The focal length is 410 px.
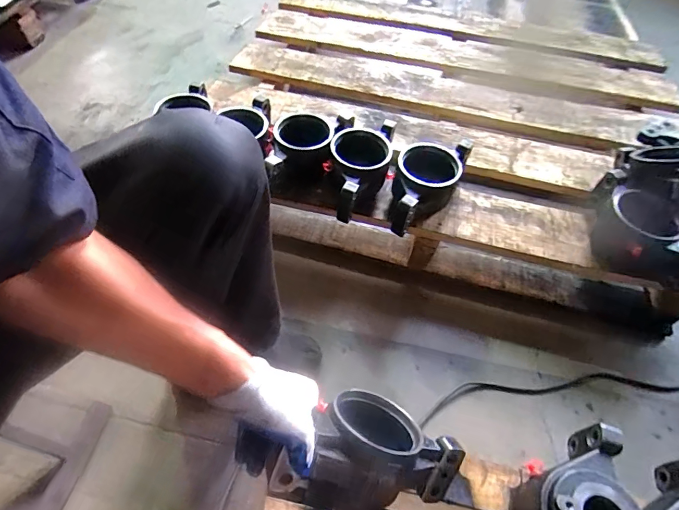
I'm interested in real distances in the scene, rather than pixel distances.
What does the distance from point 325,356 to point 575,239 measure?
1.738 feet

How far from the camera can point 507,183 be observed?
100.0 cm

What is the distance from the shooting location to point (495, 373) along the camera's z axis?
2.543ft

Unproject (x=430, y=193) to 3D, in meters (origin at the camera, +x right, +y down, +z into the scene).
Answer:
(0.160, -0.109, 0.748)

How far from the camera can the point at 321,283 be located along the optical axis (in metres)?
0.875

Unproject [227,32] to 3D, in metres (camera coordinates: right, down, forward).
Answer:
(-0.406, -0.802, 1.468)

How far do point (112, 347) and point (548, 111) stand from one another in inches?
46.25

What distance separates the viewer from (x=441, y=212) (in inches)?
32.88

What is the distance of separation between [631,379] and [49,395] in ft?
3.369

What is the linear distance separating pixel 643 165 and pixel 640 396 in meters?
0.419

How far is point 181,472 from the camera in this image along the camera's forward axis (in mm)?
617

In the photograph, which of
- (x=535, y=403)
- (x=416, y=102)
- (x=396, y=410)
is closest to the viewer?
(x=396, y=410)

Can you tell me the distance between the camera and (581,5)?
2.149 m

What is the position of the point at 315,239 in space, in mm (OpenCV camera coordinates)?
(-56, -35, 906)

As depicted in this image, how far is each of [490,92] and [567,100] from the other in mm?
222

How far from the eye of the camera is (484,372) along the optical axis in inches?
30.45

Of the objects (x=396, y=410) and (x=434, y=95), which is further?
(x=434, y=95)

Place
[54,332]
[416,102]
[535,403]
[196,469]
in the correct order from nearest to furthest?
[54,332] → [196,469] → [535,403] → [416,102]

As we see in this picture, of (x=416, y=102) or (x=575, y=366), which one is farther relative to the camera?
(x=416, y=102)

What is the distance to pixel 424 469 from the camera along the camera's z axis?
1.620 ft

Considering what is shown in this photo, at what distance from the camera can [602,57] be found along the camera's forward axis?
4.503 feet

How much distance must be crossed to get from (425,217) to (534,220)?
0.227m

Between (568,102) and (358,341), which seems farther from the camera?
(568,102)
